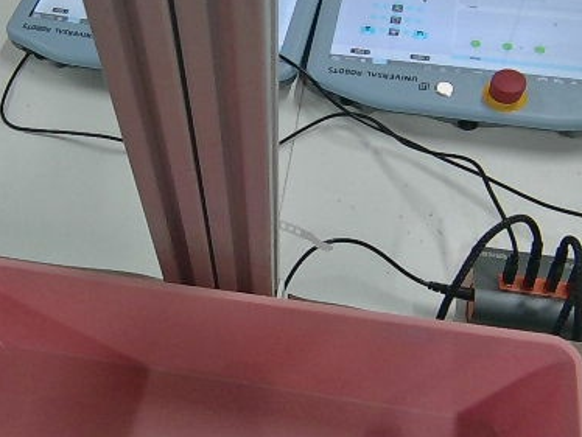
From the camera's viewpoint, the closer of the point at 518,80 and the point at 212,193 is the point at 212,193.
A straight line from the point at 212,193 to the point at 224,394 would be 15.5 cm long.
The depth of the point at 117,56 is 24.9 cm.
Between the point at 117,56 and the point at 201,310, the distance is 14.9 cm.
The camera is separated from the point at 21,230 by 60.9 cm.
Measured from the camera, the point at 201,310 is 35.5 cm away.
